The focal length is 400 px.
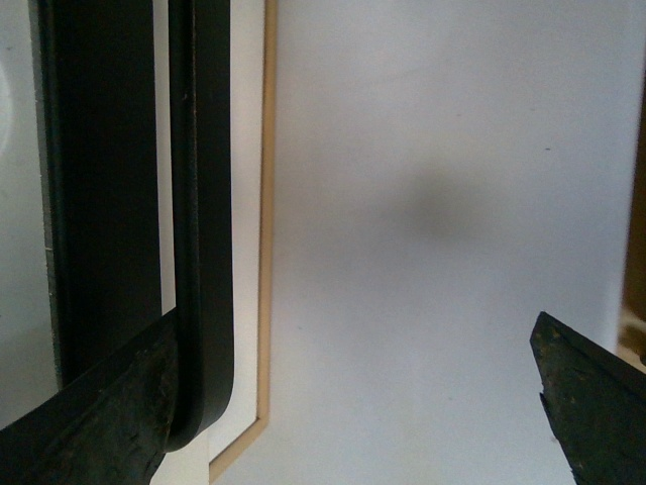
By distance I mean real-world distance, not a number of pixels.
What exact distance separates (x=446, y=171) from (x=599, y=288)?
0.317ft

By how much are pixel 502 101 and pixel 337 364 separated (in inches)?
7.18

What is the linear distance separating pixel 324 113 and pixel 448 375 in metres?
0.174

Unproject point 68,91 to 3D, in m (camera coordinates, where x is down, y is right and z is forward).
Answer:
(-0.033, -0.053, 0.083)

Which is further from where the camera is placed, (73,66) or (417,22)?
(417,22)

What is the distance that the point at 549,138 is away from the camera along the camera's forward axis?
0.201m

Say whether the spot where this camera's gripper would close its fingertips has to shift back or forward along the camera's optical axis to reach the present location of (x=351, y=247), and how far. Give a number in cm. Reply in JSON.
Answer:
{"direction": "forward", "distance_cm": 15.0}

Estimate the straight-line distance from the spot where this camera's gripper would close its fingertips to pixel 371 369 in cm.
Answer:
16.4

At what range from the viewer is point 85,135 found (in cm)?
8.7

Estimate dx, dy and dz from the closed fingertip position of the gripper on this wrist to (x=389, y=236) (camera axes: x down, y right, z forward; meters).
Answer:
(-0.025, 0.030, 0.140)

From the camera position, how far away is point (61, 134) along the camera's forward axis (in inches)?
3.23

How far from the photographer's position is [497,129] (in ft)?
0.693

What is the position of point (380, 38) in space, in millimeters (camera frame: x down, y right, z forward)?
(-121, 33, 232)

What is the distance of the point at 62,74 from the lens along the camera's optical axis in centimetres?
8.1

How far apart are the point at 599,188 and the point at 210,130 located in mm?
192

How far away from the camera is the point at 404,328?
0.796 feet

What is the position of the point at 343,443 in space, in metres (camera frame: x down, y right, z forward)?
(0.130, 0.014, 0.267)

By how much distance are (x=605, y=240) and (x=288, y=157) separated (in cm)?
18.4

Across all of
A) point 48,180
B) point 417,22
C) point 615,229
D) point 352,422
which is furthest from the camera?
point 352,422

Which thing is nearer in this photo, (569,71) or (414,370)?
(569,71)

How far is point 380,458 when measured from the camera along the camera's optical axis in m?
0.257

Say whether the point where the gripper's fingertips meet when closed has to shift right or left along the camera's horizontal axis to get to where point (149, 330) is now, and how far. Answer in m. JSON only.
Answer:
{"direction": "left", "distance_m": 0.046}

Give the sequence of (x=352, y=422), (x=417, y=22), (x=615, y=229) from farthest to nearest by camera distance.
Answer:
(x=352, y=422) > (x=417, y=22) > (x=615, y=229)

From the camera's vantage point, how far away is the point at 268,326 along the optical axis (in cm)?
28.0

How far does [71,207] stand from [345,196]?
180 mm

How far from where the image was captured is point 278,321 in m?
0.279

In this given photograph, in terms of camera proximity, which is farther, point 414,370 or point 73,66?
point 414,370
